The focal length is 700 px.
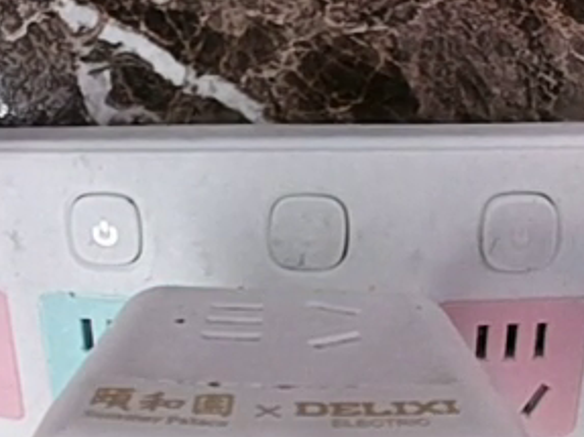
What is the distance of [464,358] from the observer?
0.289 feet

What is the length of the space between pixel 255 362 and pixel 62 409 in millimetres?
25

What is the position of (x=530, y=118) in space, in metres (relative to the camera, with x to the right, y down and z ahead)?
(0.056, -0.023, 0.157)

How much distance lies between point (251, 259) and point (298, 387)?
0.062 meters

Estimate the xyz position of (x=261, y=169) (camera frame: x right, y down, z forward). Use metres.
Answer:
(-0.006, -0.009, 0.134)

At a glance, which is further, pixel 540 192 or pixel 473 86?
pixel 473 86

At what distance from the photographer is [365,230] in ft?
0.445

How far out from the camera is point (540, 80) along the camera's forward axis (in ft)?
0.508

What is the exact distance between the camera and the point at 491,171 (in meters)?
0.131

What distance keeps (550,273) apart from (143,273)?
8.3 cm

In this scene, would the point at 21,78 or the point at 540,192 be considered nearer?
the point at 540,192

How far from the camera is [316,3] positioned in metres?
0.155

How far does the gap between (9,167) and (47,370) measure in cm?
4.7

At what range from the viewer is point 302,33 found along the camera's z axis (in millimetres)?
157

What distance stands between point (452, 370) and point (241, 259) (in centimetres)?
6.4

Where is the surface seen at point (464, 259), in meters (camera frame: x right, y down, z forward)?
(0.034, 0.008, 0.136)

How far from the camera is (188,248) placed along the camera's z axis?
13.9cm

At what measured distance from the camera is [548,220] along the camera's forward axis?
0.131 metres

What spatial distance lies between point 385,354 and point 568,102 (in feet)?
0.318

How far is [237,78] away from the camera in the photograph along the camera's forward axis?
160 mm
